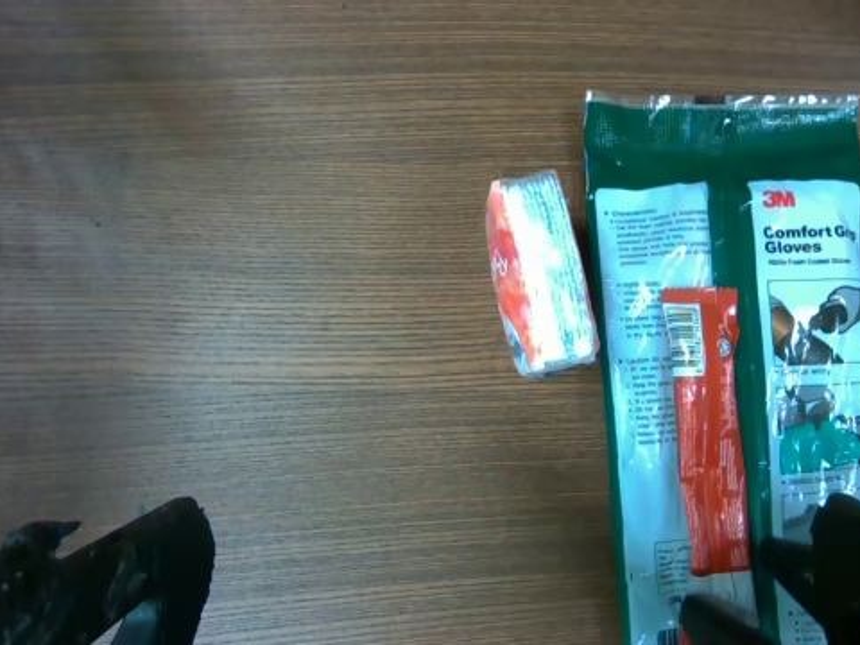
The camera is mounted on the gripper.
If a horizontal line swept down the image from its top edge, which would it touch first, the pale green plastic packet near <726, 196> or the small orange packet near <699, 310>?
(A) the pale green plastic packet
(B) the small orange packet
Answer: (A) the pale green plastic packet
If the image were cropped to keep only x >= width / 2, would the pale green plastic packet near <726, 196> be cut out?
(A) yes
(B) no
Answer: (B) no
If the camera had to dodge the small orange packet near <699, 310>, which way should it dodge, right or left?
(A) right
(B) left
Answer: (B) left
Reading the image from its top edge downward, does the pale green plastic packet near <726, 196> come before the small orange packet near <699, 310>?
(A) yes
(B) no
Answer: (A) yes
